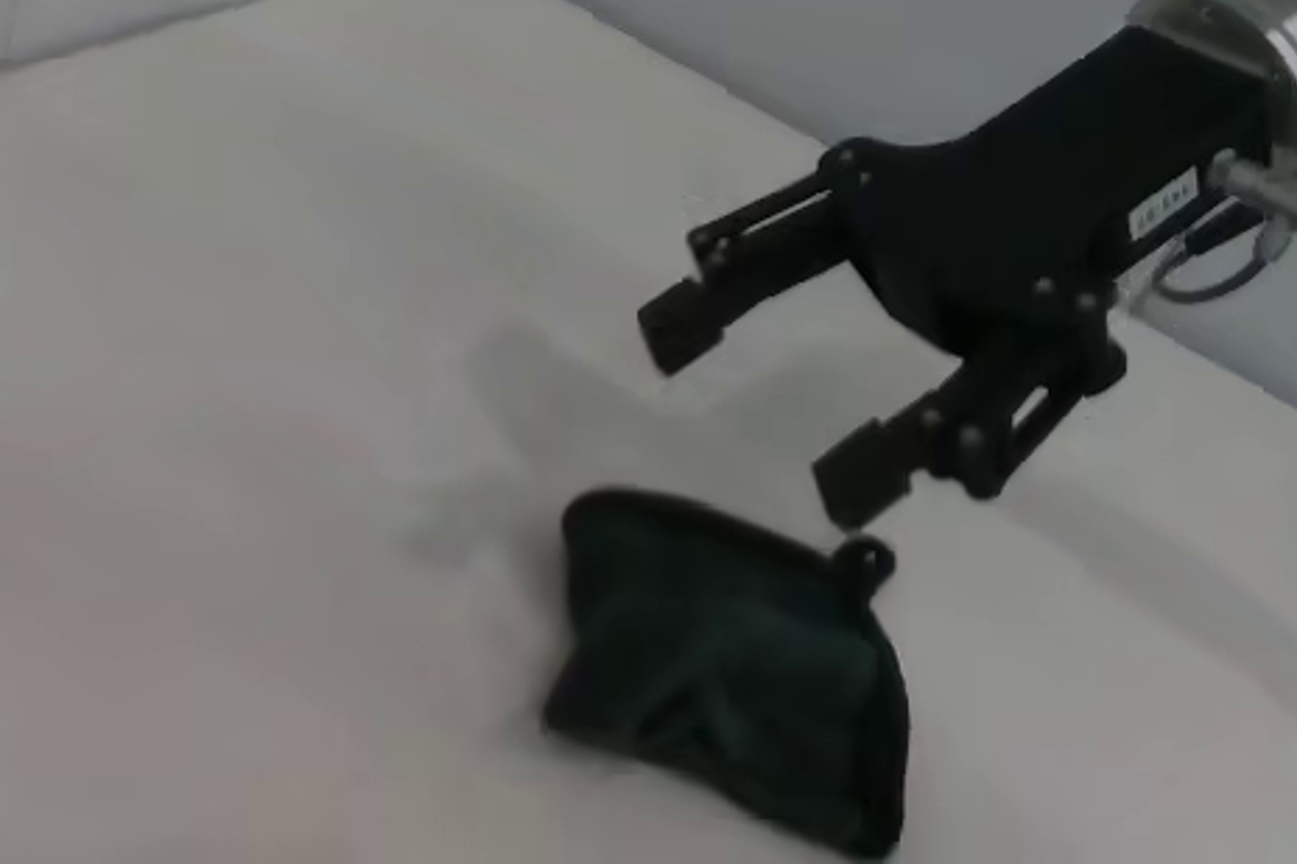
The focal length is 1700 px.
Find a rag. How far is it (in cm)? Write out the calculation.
Location: (730, 700)
Endpoints: (571, 635), (907, 707)
Span in the image = √((907 − 571)² + (707 − 635)²) = 344 px
Real span ≈ 9.4 cm
Depth = focal length × real span ÷ span in the image = 1700 × 9.4 ÷ 344 = 46.5 cm
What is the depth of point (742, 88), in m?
0.878
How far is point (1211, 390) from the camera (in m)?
0.810
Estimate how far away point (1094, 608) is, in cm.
59.4
